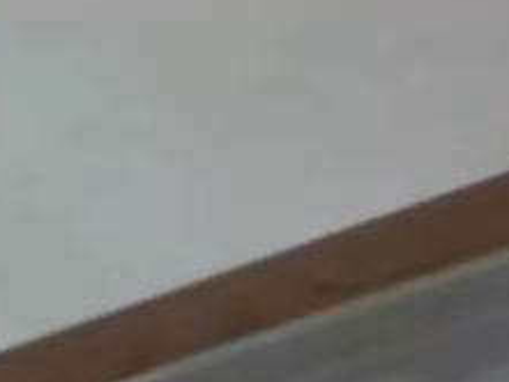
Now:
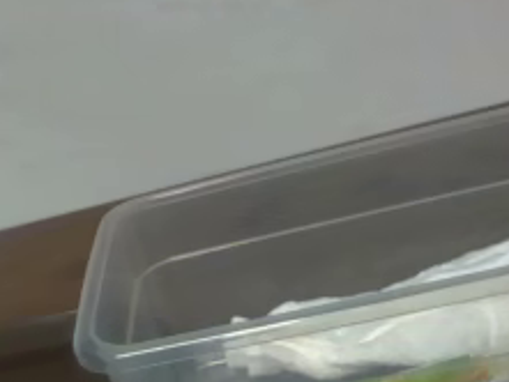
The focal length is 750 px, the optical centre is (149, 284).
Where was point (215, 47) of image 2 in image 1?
[79, 207]
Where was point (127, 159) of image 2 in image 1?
[7, 312]
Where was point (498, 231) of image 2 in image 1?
out of view
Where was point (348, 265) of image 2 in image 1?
out of view
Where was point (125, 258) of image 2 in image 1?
out of view
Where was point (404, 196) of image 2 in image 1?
out of view
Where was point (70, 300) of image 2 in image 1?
out of view
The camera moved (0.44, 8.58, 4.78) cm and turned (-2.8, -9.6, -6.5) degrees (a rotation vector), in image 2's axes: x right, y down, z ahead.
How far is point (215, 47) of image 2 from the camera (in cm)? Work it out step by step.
Same point in image 1: (79, 207)
Lens distortion: small
With the camera's turn undone = (79, 207) rotated by (2.8, 9.6, 6.5) degrees = (216, 169)
Disparity in y = 169 - 47 = 122 px
Pixels from centre = 169 - 284 = -115 px
Depth = (focal length * move down - pixels from centre * move ahead) / disparity = (750 * 8.58 - (-115) * 4.78) / 122 = (6435 - (-549.7)) / 122 = 6984.7 / 122 = 57.3 cm
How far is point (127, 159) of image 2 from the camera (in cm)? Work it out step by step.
Same point in image 1: (7, 312)
Lens distortion: small
With the camera's turn undone = (7, 312) rotated by (2.8, 9.6, 6.5) degrees = (134, 266)
Disparity in y = 266 - 159 = 107 px
Pixels from centre = 266 - 284 = -18 px
Depth = (focal length * move down - pixels from centre * move ahead) / disparity = (750 * 8.58 - (-18) * 4.78) / 107 = (6435 - (-86.04)) / 107 = 6521.04 / 107 = 60.9 cm
